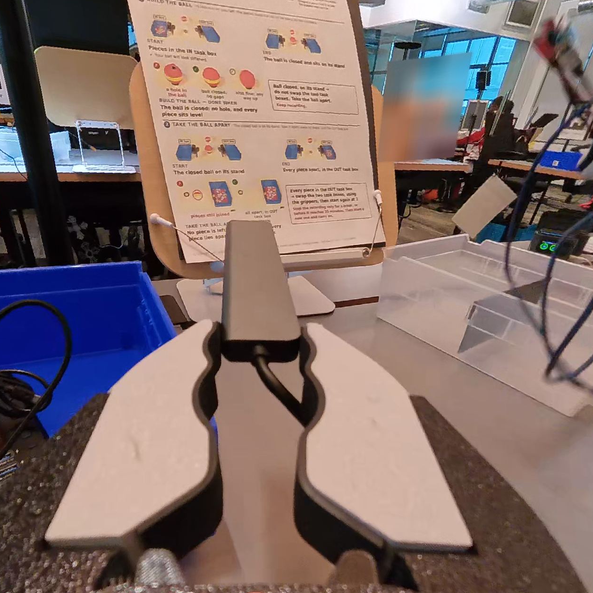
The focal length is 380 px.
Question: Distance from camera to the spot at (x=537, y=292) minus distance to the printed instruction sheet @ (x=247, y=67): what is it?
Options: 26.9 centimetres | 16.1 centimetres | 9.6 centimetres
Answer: 9.6 centimetres

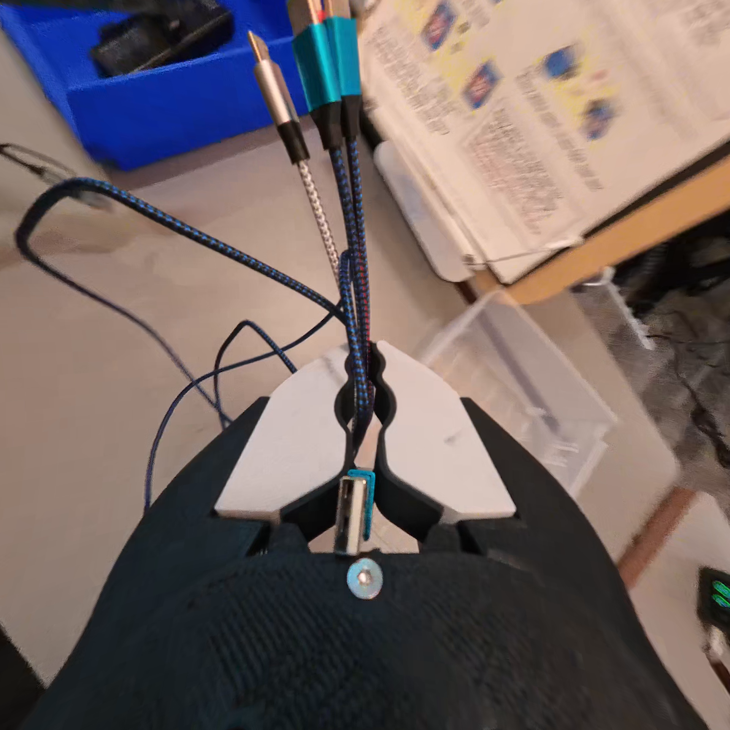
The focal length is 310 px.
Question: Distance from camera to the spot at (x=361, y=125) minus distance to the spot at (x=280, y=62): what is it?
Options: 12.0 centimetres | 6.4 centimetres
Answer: 12.0 centimetres

